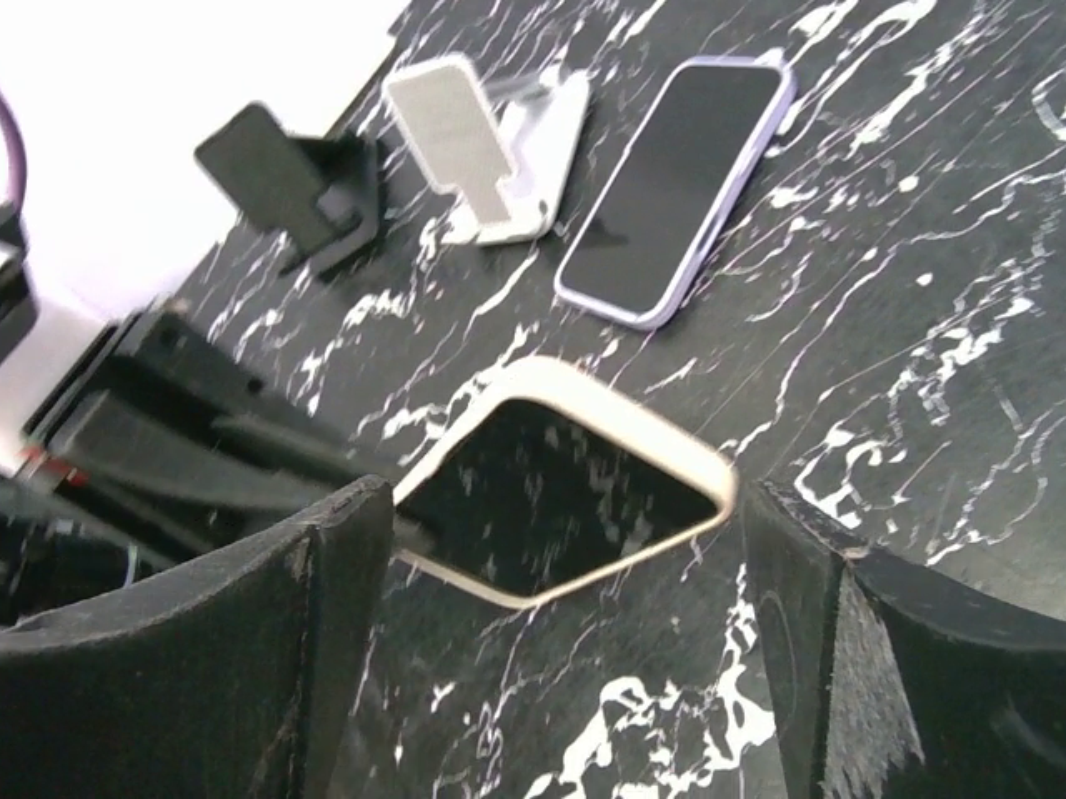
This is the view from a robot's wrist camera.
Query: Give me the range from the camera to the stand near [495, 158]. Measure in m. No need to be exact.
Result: about 0.39 m
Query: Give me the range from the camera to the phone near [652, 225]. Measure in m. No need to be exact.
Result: about 0.36 m
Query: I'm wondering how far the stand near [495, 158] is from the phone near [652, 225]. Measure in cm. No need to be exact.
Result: about 10 cm
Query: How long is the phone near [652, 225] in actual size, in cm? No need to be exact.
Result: about 15 cm
